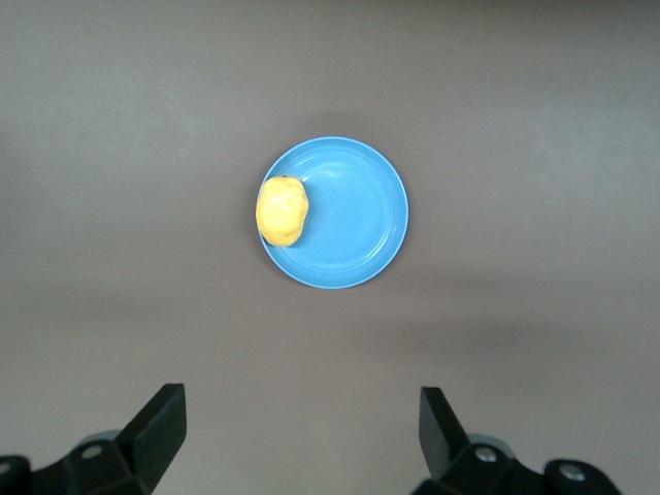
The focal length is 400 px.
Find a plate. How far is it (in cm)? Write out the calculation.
Location: (356, 222)
Edge pixels: (329, 288), (340, 137)
Apparent size = sqrt((340 - 329)**2 + (288 - 137)**2) = 151 px
Actual size ~ 19.7 cm
Distance = focal length * actual size / apparent size = 400 * 19.7 / 151 = 52.2 cm
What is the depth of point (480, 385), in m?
0.569
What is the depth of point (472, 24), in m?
0.500
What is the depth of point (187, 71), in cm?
50.5
